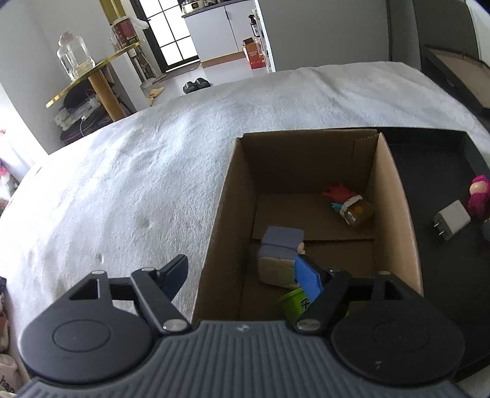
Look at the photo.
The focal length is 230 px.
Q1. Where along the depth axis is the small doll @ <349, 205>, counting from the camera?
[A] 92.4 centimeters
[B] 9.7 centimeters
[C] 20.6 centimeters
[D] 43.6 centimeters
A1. C

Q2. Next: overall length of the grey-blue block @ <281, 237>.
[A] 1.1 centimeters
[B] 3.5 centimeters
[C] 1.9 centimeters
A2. B

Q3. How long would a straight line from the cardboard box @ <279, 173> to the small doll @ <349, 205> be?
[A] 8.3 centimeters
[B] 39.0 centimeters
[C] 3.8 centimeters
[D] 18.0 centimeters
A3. A

